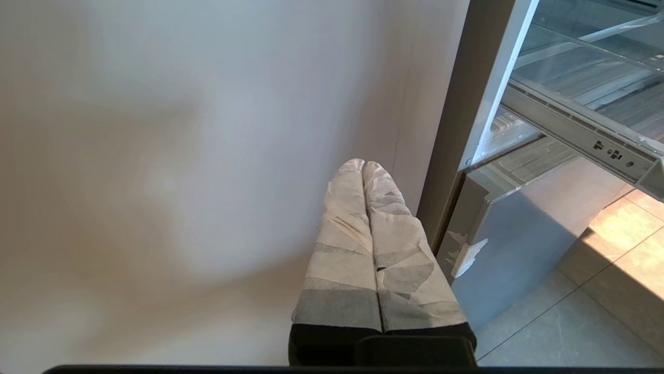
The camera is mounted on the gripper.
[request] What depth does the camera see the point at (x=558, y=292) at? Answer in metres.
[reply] 1.233
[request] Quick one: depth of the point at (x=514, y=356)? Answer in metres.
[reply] 1.078
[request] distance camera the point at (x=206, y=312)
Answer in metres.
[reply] 0.413
